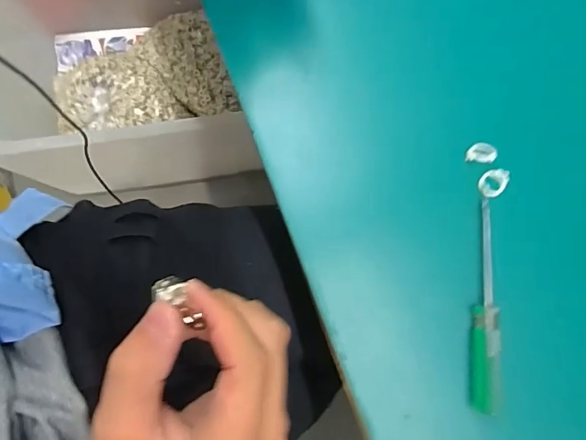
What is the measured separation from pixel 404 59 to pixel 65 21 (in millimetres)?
961

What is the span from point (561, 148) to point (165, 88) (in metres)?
0.815

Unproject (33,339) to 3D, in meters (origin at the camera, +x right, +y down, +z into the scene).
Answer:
(-0.193, 0.089, 0.329)

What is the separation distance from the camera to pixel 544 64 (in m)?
0.340

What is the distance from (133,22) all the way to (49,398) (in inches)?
37.87

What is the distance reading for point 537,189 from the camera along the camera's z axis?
376 mm

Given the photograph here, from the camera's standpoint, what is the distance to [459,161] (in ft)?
1.263

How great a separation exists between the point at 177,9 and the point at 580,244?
96.3 cm

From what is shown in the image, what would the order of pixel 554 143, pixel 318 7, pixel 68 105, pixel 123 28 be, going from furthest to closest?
pixel 123 28 → pixel 68 105 → pixel 554 143 → pixel 318 7

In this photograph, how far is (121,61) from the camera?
37.62 inches

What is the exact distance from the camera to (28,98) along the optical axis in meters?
0.905

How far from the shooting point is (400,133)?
1.258ft

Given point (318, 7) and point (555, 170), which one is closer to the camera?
point (318, 7)

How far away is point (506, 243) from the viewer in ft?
1.269

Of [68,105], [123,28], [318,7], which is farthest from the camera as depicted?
[123,28]

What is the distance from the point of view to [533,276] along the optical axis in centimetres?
38.0

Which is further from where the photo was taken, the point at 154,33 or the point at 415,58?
the point at 154,33

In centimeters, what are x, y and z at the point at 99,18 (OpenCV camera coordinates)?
(-45.1, -46.7, 103.0)

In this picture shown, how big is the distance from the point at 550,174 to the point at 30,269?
0.409 meters

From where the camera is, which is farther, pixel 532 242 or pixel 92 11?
pixel 92 11

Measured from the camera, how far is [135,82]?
93.8 cm

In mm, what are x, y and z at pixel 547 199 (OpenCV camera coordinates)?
(215, -18, 375)
